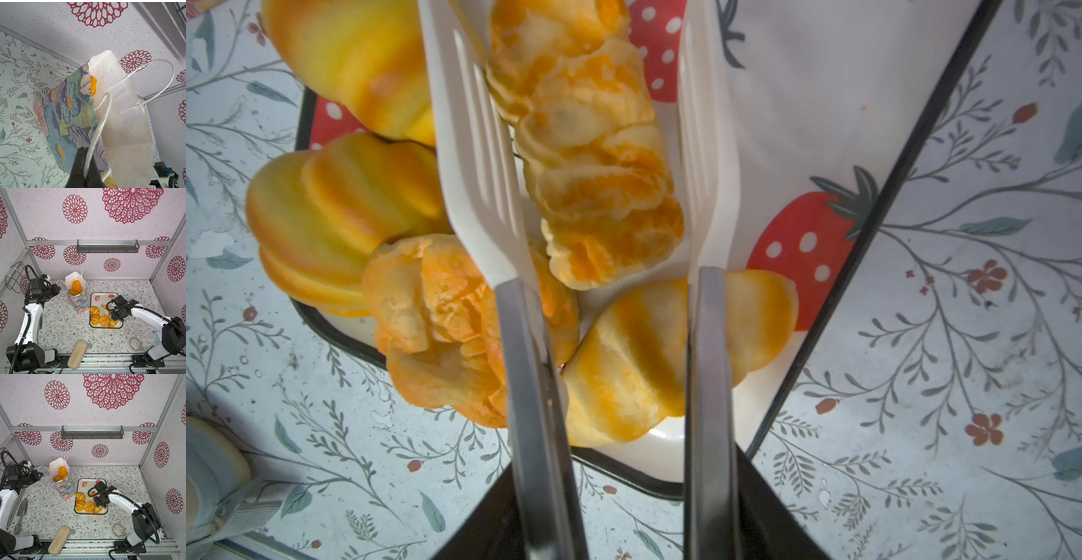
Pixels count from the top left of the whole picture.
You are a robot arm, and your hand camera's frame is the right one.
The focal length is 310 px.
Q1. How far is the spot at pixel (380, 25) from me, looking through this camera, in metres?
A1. ~0.109 m

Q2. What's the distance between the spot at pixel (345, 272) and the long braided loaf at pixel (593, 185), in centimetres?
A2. ~10.6 cm

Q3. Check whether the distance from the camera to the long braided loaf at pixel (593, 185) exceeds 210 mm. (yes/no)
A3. No

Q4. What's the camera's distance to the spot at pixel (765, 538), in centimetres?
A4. ~6.3 cm

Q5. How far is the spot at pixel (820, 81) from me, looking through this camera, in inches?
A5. ~5.5 in

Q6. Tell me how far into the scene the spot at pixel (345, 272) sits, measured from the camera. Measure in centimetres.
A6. ~12.5 cm

